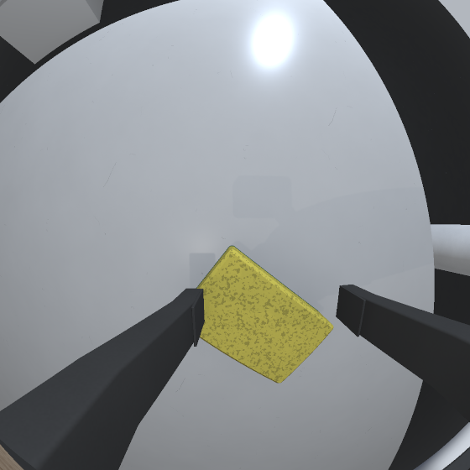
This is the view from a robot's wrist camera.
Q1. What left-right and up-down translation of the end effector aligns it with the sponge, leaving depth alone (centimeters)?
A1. Left by 0.9 cm, down by 0.9 cm.

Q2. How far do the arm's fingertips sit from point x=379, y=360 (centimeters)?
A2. 16.4 cm.

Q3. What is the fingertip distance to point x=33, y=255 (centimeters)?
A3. 23.3 cm.

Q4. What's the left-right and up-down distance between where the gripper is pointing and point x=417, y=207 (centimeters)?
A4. Right by 15.8 cm, up by 6.8 cm.

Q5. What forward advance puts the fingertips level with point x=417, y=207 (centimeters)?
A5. 4.0 cm.

